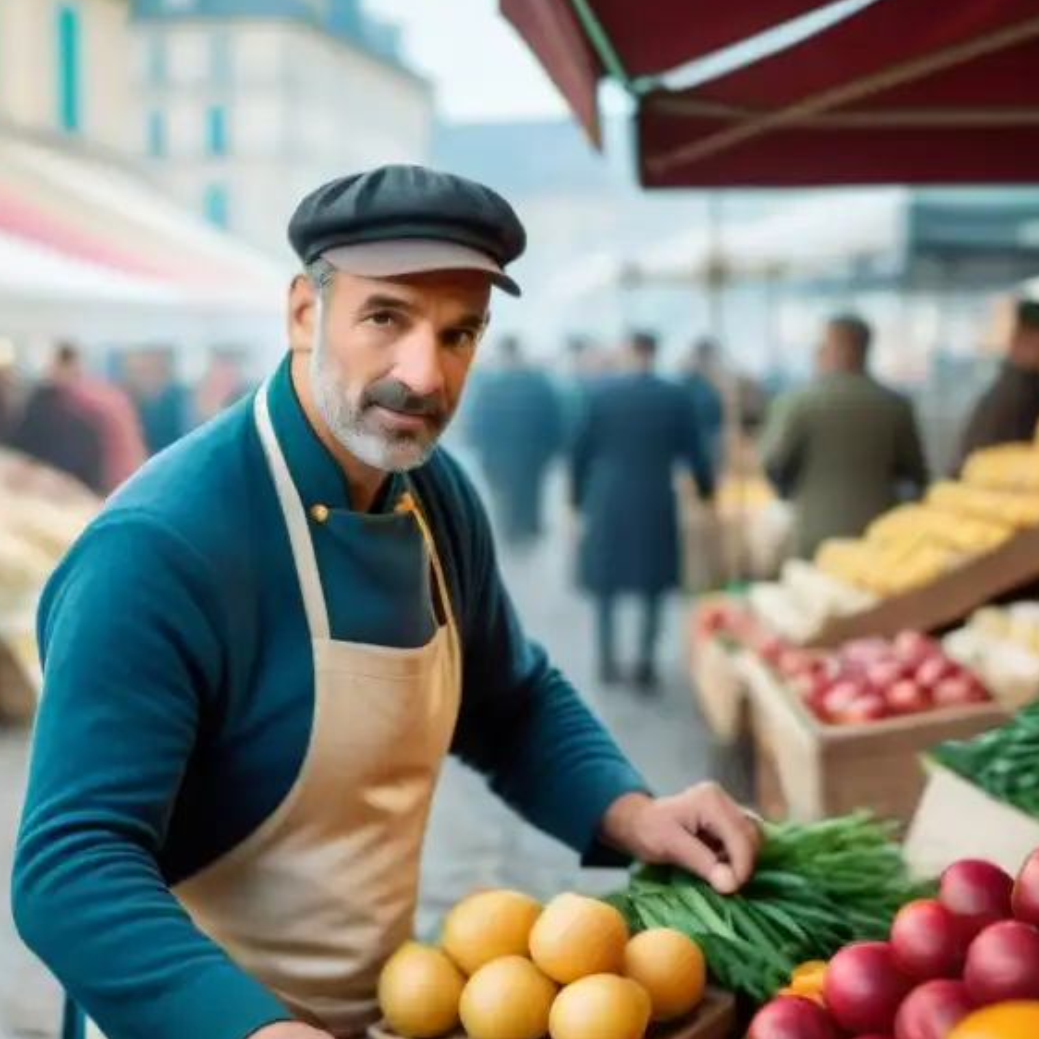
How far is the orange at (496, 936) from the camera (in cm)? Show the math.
Endpoints: (441, 931), (531, 931)
Real span ≈ 11.6 cm
Span in pixels = 531 − 441 = 90 px
Focal length ≈ 1940 px
Distance = focal length × real span ÷ span in pixels = 1940 × 11.6 ÷ 90 = 250.0 cm
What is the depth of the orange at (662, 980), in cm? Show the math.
Endpoints: (665, 927), (665, 1022)
Real span ≈ 11.8 cm
Span in pixels = 1022 − 927 = 95 px
Distance = focal length × real span ÷ span in pixels = 1940 × 11.8 ÷ 95 = 241.0 cm
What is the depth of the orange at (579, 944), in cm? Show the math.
Endpoints: (528, 938), (628, 938)
Real span ≈ 12.4 cm
Span in pixels = 628 − 528 = 100 px
Distance = focal length × real span ÷ span in pixels = 1940 × 12.4 ÷ 100 = 240.6 cm
